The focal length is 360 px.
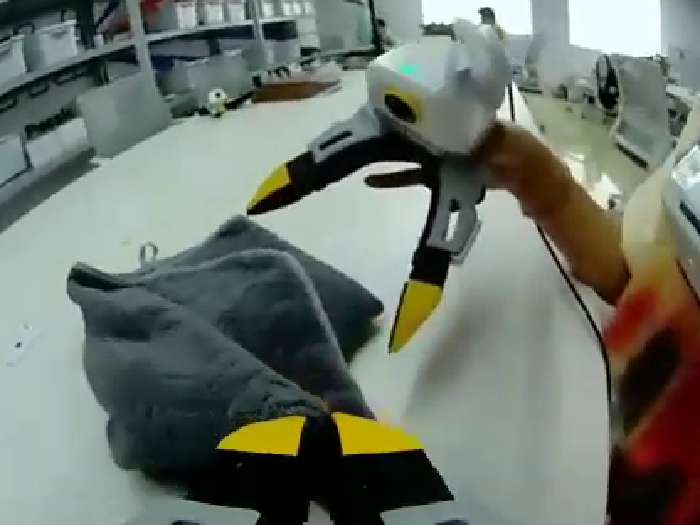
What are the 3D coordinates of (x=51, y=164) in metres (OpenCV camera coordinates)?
(-1.771, -0.595, 1.516)

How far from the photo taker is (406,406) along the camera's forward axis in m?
0.237

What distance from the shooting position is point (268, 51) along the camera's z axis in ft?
10.836

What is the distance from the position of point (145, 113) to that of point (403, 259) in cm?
187.5

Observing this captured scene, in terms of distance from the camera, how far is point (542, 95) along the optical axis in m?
4.585

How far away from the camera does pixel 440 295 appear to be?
0.211 m

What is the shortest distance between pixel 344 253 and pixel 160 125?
1.807 metres

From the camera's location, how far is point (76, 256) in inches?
17.53

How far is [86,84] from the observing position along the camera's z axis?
78.46 inches

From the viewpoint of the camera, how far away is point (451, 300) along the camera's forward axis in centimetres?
31.9

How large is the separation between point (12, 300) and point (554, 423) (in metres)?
0.685

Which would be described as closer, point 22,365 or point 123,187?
point 22,365

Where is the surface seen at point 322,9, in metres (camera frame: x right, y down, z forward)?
(-0.345, -4.015, 4.618)

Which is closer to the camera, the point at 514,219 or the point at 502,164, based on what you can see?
the point at 502,164

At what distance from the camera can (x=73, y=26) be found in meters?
1.286

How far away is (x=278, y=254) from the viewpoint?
0.334 m

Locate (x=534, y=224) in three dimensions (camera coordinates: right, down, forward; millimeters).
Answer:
(234, -47, 407)

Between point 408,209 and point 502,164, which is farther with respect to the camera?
point 408,209

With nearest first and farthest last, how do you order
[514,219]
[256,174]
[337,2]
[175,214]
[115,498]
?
[115,498] < [514,219] < [175,214] < [256,174] < [337,2]

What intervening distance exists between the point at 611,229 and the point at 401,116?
0.249 m

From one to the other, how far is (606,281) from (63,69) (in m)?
2.988

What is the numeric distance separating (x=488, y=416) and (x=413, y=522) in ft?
0.643

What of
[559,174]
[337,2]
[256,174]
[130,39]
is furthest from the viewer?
[337,2]
